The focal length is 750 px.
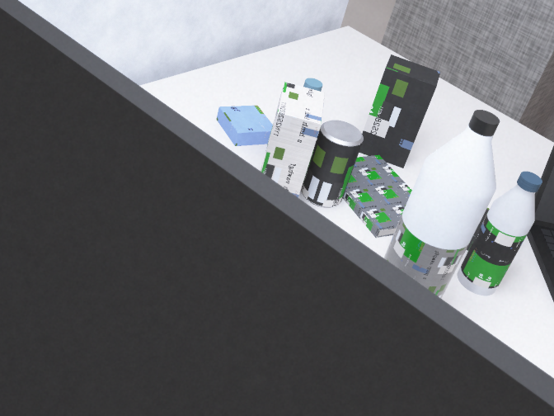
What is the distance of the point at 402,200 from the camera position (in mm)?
1197

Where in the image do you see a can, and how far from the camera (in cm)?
[331,163], 110.4 cm

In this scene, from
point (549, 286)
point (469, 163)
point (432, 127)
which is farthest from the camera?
point (432, 127)

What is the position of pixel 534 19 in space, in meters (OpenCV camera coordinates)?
(0.631, -0.462, 1.826)

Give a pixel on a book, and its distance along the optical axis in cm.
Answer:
(377,195), 119.1 cm

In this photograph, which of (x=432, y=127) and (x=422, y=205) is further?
(x=432, y=127)

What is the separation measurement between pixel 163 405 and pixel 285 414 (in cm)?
14.3

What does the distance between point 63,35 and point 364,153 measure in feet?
2.627

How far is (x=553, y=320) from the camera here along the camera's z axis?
3.507 feet

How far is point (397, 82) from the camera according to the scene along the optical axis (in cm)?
122.3

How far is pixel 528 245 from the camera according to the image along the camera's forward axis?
120.7 centimetres

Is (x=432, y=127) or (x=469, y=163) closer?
(x=469, y=163)

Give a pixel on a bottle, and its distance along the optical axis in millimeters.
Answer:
(446, 205), 843 millimeters

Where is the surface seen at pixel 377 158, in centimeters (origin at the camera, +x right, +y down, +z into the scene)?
(17.1, -8.5, 128.2)

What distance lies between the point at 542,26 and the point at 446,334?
1.596 m

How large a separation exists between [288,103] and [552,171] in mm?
463

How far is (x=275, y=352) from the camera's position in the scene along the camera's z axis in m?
0.513

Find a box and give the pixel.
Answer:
(398, 110)

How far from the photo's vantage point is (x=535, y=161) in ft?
4.737

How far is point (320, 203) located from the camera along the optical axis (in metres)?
1.147

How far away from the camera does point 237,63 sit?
1467 mm
